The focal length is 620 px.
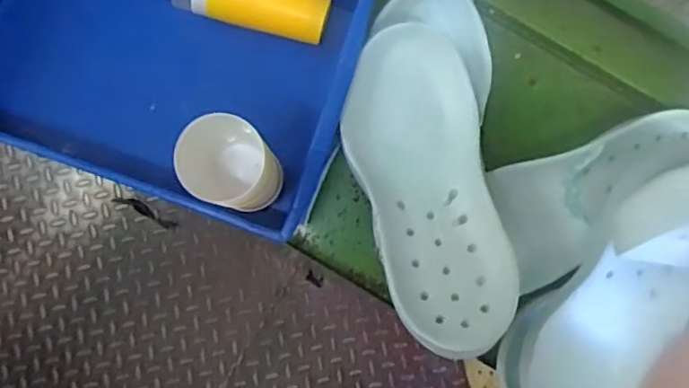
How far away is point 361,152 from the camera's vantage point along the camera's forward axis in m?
0.610

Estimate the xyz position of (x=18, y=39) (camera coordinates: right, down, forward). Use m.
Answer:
(-0.390, -0.184, 0.746)

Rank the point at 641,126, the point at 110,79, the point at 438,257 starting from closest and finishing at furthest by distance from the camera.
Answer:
the point at 438,257 → the point at 641,126 → the point at 110,79

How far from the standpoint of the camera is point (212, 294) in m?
1.132

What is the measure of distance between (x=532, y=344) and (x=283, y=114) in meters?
0.356

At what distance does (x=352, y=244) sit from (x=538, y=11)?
32.6 cm

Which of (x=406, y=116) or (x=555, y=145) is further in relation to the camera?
(x=555, y=145)

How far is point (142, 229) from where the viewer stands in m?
1.149

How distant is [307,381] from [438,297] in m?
0.636

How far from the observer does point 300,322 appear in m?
1.123

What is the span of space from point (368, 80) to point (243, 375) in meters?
0.709

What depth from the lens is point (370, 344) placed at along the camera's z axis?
3.648 feet

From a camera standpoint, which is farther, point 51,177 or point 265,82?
point 51,177

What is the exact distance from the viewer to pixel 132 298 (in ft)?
3.778

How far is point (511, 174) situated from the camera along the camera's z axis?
25.89 inches

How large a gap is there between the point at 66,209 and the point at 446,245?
2.808ft

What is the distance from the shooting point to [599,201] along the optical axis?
657 millimetres

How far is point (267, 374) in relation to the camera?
1130mm

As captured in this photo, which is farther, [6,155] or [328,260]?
[6,155]

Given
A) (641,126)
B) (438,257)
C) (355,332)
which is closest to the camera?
(438,257)

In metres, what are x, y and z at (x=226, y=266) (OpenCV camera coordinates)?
(-0.211, 0.129, 1.116)

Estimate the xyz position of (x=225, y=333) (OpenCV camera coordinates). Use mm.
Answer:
(-216, 253, 1133)

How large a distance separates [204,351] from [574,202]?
746 millimetres
